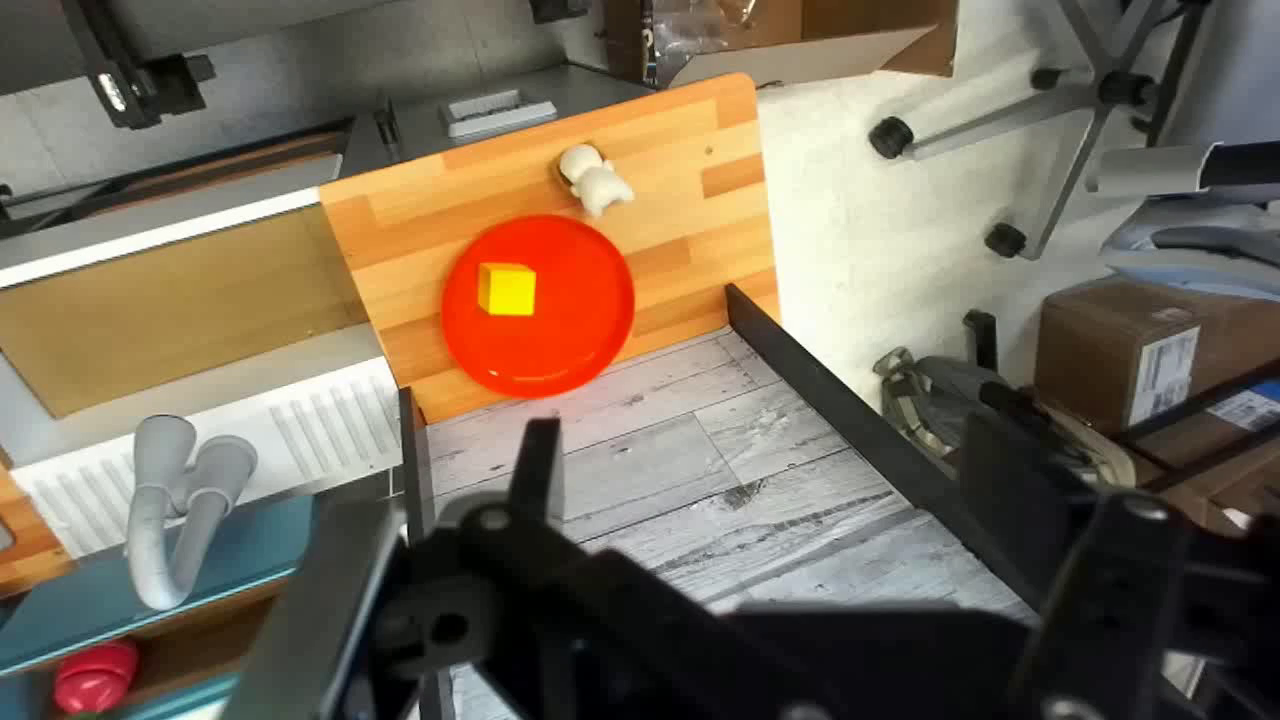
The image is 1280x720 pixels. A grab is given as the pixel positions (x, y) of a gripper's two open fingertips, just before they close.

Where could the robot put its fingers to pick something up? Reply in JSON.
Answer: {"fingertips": [[564, 201], [616, 156]]}

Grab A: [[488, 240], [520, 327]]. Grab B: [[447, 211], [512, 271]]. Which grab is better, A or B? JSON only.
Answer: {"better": "A", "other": "finger_hits_object"}

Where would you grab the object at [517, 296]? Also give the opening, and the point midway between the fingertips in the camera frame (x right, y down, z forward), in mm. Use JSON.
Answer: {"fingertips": [[468, 285], [541, 285]], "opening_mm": 65, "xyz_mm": [-121, -68, 660]}

